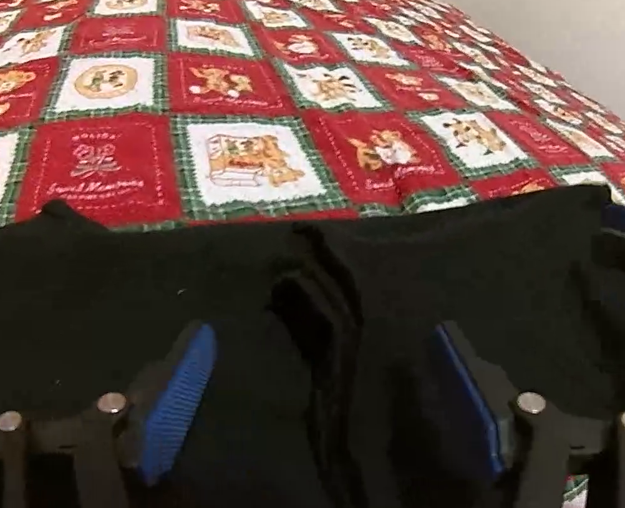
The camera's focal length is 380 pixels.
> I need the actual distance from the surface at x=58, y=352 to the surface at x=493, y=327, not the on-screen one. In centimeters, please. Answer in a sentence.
Going straight from the surface at x=58, y=352 to the surface at x=493, y=327 covers 17 centimeters.
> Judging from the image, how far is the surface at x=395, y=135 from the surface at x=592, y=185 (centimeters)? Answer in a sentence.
distance from the surface at x=395, y=135 to the surface at x=592, y=185 is roughly 15 centimeters
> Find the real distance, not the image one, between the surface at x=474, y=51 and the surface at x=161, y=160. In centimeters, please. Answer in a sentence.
The straight-line distance between the surface at x=474, y=51 and the surface at x=161, y=160 is 61 centimeters.
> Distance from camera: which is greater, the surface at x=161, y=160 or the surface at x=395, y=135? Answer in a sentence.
Of the surface at x=161, y=160 and the surface at x=395, y=135, the one with the larger depth is the surface at x=395, y=135.
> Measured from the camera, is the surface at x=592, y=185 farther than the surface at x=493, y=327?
yes
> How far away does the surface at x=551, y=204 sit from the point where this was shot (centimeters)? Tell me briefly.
The depth of the surface at x=551, y=204 is 19 centimeters.
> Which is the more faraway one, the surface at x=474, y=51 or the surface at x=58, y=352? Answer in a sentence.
As for the surface at x=474, y=51 and the surface at x=58, y=352, the farther away is the surface at x=474, y=51.
